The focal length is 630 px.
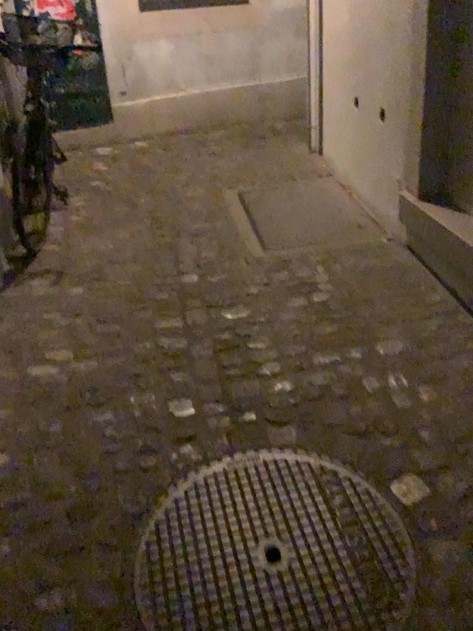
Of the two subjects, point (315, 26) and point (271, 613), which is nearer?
point (271, 613)

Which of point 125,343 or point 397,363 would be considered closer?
point 397,363

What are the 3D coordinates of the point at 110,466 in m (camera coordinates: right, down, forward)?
(-0.37, 0.44, 1.85)

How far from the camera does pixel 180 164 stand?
441cm

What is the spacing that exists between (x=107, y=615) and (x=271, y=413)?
31.2 inches

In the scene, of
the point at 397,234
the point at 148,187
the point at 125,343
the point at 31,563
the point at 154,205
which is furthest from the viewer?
the point at 148,187

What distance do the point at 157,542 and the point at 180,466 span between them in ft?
0.89

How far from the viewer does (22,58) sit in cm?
371

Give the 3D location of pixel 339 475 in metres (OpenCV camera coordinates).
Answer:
(0.29, 0.45, 1.76)

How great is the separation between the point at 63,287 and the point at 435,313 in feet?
5.23

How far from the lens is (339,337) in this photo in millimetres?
2344

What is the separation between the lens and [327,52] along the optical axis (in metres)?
3.88

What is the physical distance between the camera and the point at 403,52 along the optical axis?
8.78 ft

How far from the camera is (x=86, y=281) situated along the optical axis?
9.36 feet

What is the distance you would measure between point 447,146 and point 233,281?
1079 millimetres

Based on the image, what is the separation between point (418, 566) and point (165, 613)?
596 millimetres

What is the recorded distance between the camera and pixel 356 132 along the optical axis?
137 inches

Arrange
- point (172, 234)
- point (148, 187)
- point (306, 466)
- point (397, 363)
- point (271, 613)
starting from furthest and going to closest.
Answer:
point (148, 187), point (172, 234), point (397, 363), point (306, 466), point (271, 613)

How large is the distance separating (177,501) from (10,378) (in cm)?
85

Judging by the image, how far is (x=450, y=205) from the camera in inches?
103

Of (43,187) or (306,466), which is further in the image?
(43,187)

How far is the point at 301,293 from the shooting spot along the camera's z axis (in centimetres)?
266

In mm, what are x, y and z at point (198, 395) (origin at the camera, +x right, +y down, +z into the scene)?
(-128, 271, 2123)
